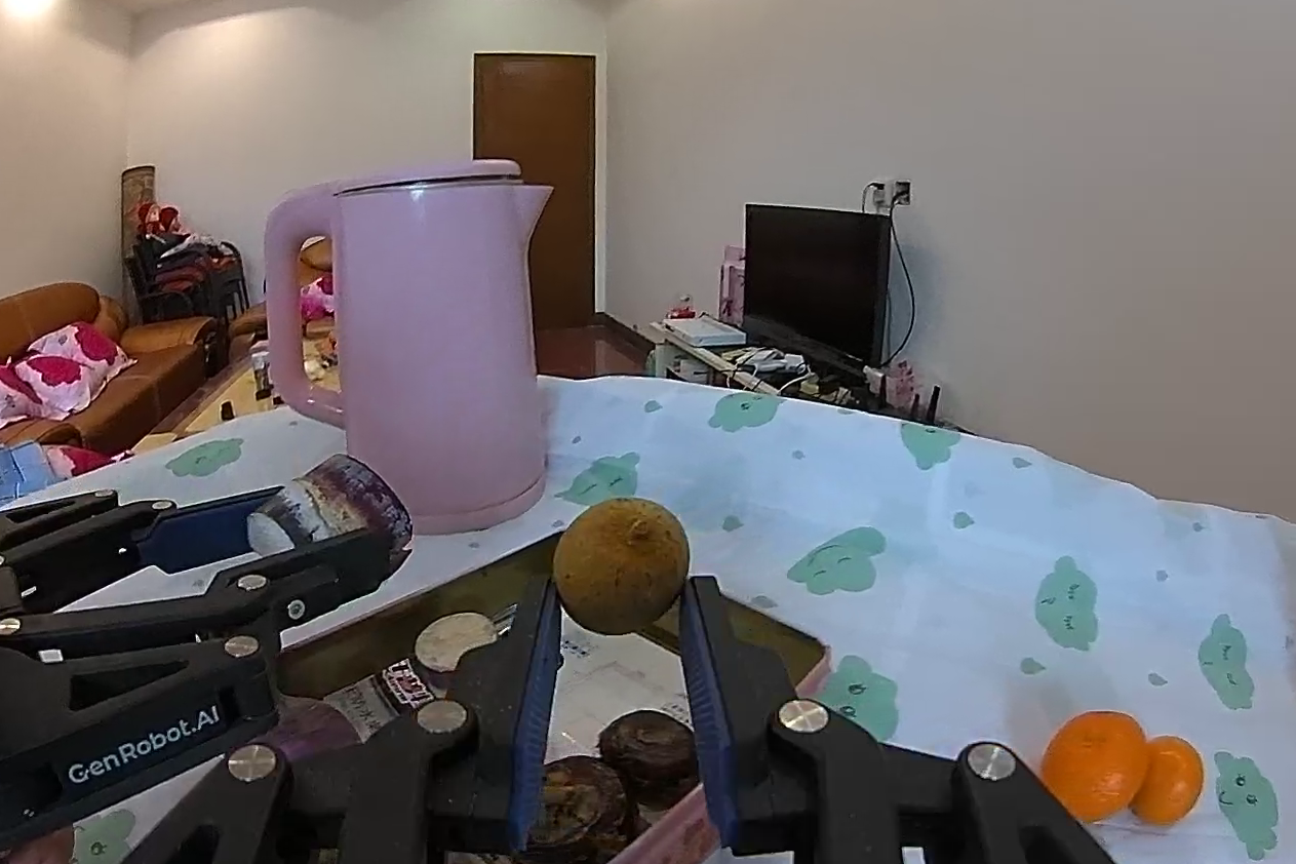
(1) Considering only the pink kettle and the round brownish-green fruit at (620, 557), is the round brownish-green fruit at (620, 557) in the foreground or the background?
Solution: the foreground
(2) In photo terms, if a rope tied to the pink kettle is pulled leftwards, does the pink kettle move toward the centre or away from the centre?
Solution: away from the centre
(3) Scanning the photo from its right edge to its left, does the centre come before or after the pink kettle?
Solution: before
